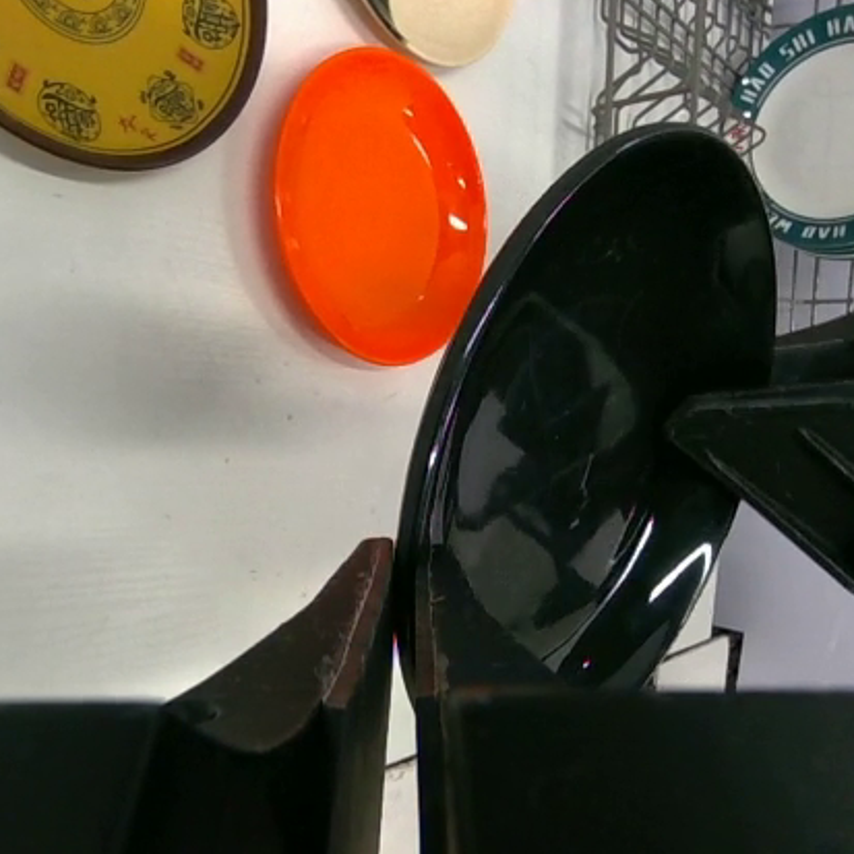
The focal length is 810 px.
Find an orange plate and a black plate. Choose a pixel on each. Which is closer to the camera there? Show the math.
Orange plate: pixel (375, 178), depth ≈ 40.2 cm
Black plate: pixel (555, 515), depth ≈ 20.6 cm
Depths: 20.6 < 40.2
Closer: black plate
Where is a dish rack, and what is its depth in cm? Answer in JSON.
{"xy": [683, 15], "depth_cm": 64.8}
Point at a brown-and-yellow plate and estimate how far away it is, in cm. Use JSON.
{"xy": [118, 61], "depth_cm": 29.8}
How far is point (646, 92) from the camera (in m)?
0.616
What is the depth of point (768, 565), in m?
0.870
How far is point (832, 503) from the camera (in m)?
0.225
